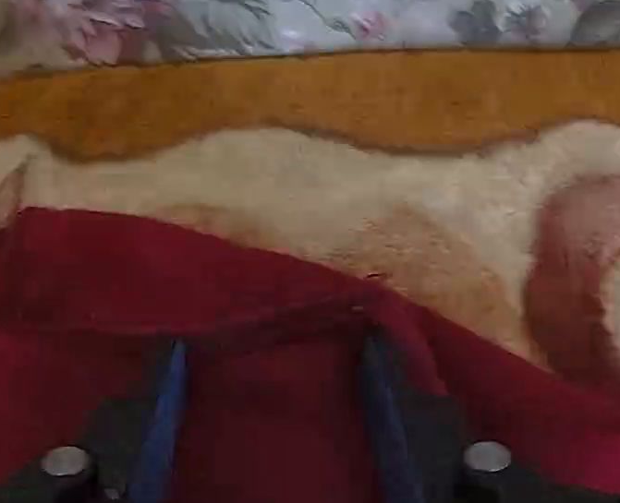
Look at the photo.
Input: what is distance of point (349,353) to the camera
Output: about 12.1 cm
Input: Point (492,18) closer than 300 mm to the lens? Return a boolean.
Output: true
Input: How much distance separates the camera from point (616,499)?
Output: about 7.5 cm
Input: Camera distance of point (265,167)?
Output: about 18.0 cm
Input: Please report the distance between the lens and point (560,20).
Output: about 19.0 cm
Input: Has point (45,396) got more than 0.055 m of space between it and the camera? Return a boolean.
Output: true
